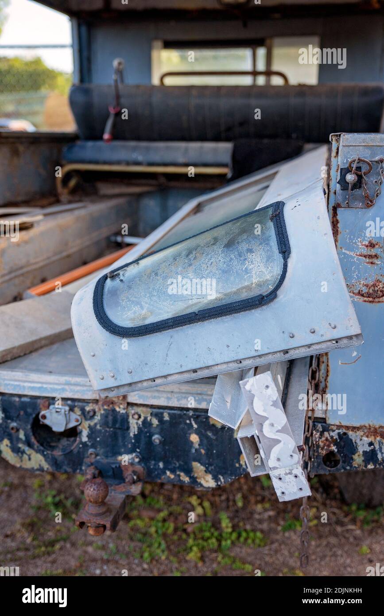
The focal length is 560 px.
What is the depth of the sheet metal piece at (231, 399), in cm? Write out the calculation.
Edge pixels: (250, 368), (233, 429)
Physical size ≈ 17.5 cm
Apparent size = √((250 - 233)² + (429 - 368)²) = 63 px
Depth = focal length × physical size / apparent size = 560 × 17.5 / 63 = 155.6 cm
